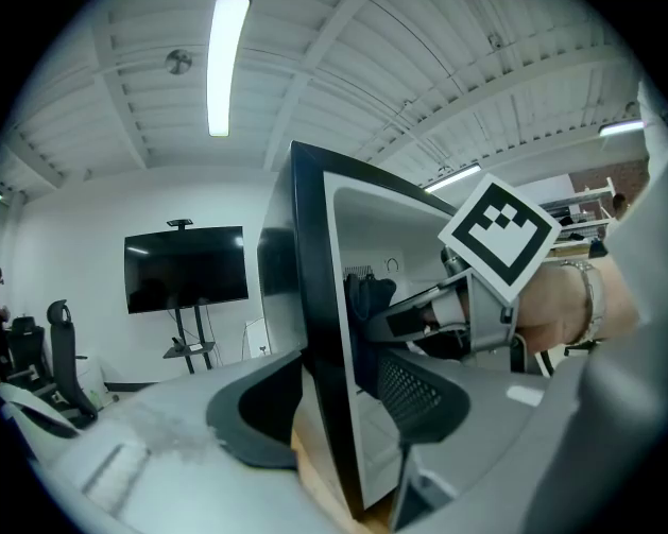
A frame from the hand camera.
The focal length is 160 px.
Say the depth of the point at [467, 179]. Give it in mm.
2366 mm
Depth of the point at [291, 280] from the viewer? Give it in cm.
10.1 cm
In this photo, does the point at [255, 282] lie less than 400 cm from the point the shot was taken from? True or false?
True
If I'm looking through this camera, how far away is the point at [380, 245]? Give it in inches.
14.8 in
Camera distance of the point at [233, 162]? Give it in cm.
179.6 cm
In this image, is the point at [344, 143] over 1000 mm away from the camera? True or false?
True
